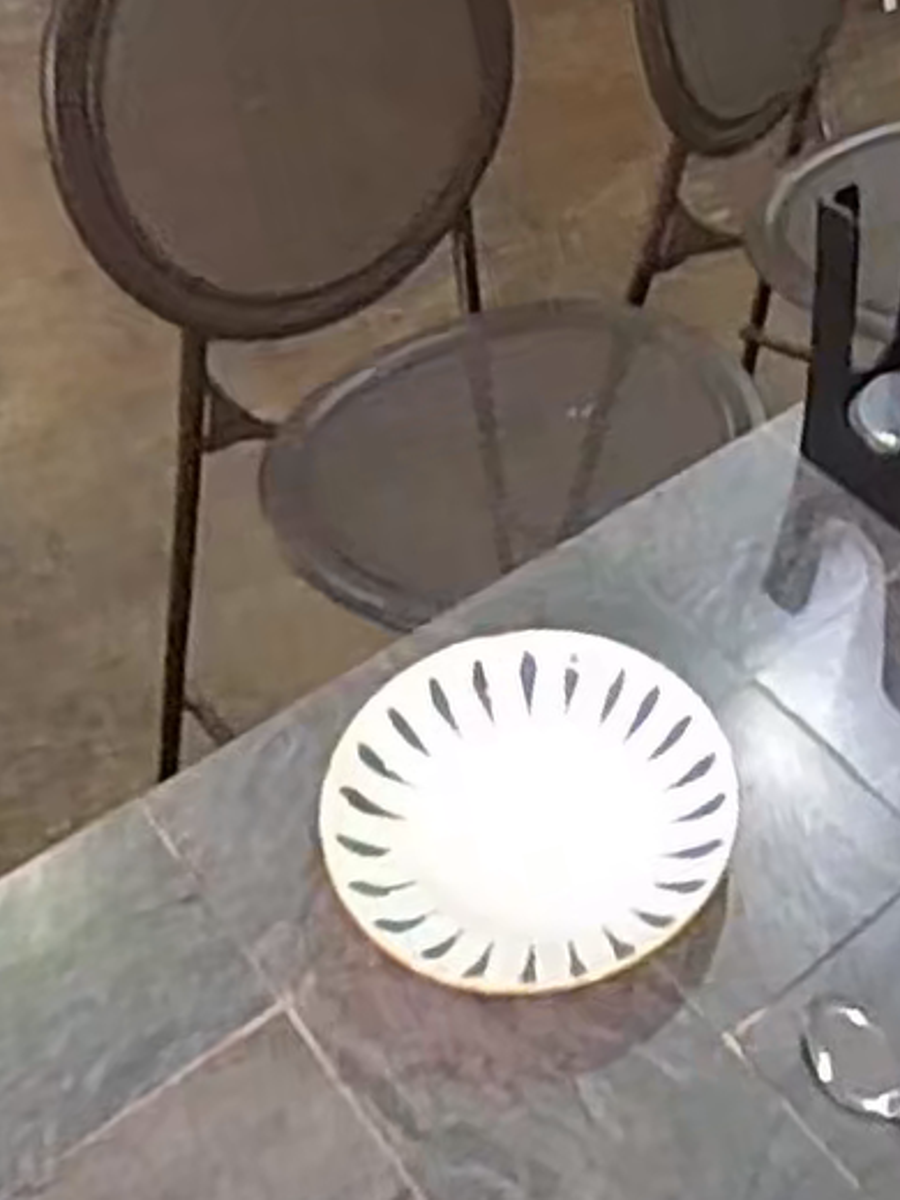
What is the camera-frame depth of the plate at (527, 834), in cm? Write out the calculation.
Edge pixels: (317, 811), (738, 811)
Physical size across the line of sight ≈ 21.4 cm
Size in pixels = 738 - 317 = 421 px
Focal length ≈ 1520 px
Distance = focal length * physical size / size in pixels = 1520 * 21.4 / 421 = 77.3 cm
